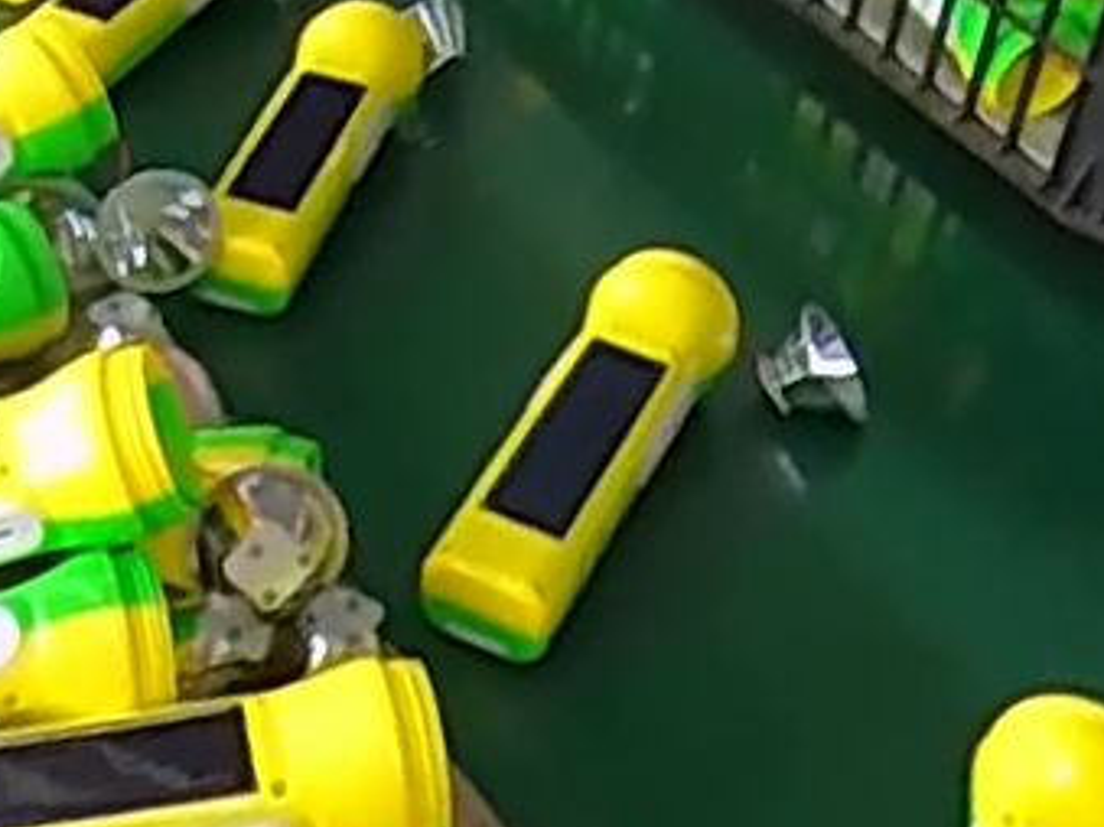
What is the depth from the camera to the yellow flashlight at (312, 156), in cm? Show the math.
Opposite edges: (392, 3), (217, 307)
Actual span across the view ~ 13.5 cm
Span in pixels = sqrt((392 - 217)**2 + (307 - 3)**2) = 351 px
Focal length ~ 1980 px
Distance from the camera = focal length * actual span / span in pixels = 1980 * 13.5 / 351 = 76.2 cm
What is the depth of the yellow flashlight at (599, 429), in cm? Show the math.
Opposite edges: (705, 260), (462, 643)
Actual span across the view ~ 14.4 cm
Span in pixels = sqrt((705 - 462)**2 + (643 - 260)**2) = 454 px
Distance from the camera = focal length * actual span / span in pixels = 1980 * 14.4 / 454 = 62.8 cm
